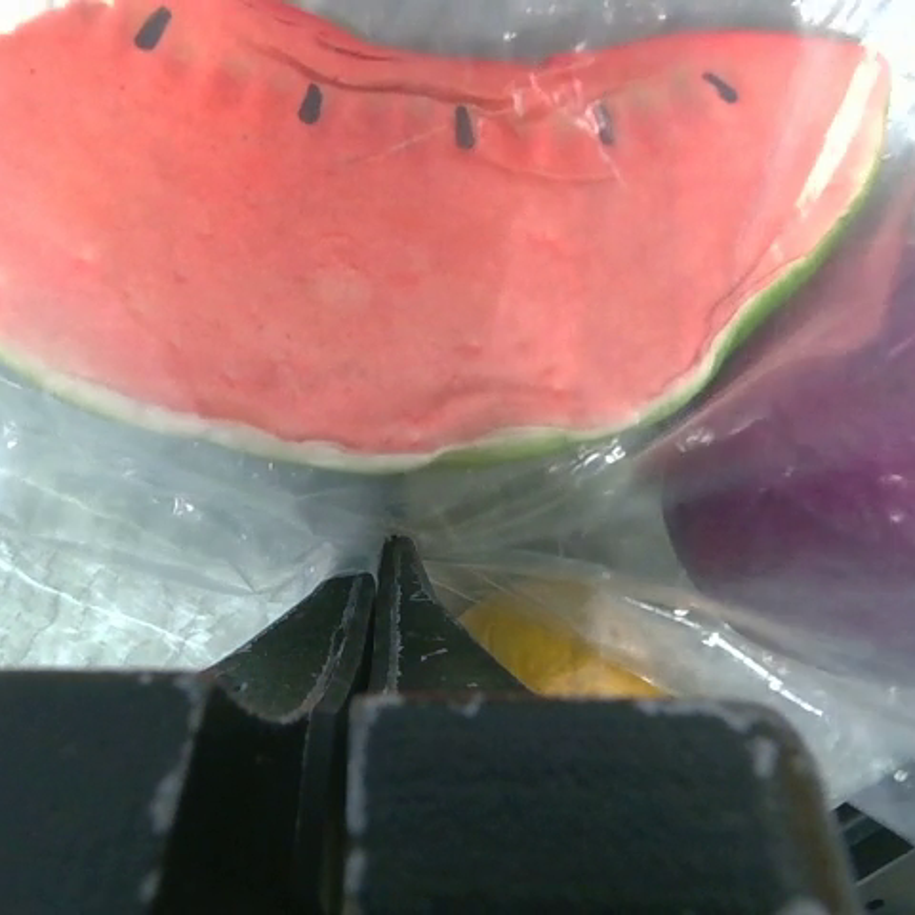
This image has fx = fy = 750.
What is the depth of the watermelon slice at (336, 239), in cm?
11.0
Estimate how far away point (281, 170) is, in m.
0.105
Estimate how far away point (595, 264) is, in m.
0.114
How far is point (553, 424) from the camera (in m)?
0.117
